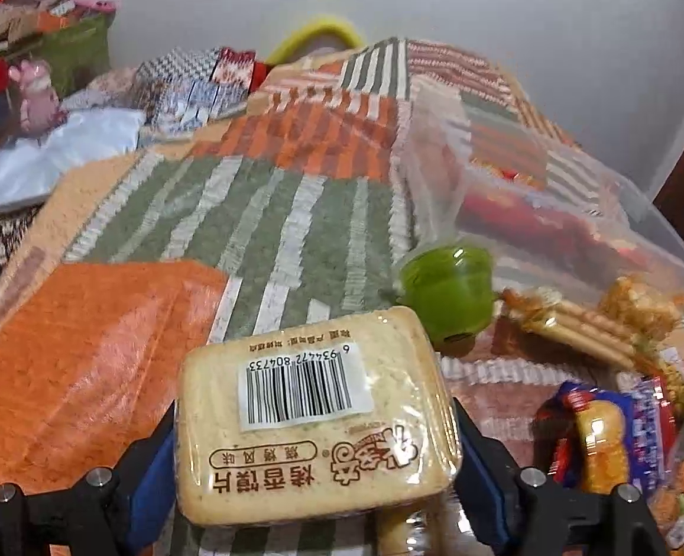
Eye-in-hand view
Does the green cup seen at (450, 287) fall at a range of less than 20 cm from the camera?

yes

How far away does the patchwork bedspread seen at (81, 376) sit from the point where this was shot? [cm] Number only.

11.6

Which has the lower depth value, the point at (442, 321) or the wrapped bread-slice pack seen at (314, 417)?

wrapped bread-slice pack seen at (314, 417)

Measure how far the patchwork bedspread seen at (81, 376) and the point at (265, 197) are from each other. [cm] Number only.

16.0

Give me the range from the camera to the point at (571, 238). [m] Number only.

0.182

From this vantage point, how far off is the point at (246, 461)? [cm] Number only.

7.8

